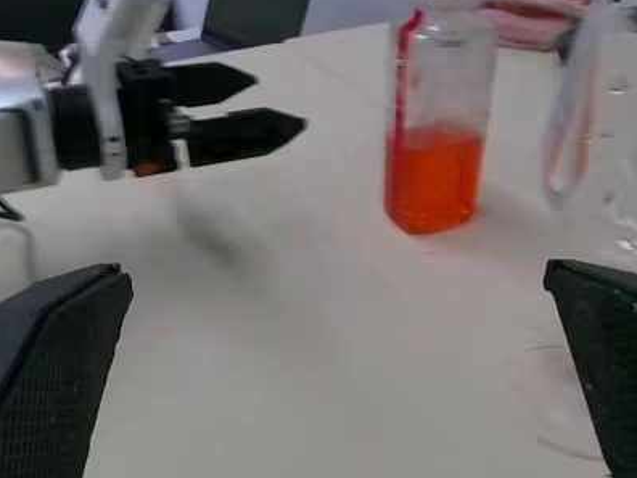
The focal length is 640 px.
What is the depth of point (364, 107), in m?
0.58
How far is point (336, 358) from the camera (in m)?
0.32
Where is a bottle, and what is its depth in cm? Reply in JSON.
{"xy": [446, 47], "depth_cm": 34.6}
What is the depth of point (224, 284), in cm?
37.7
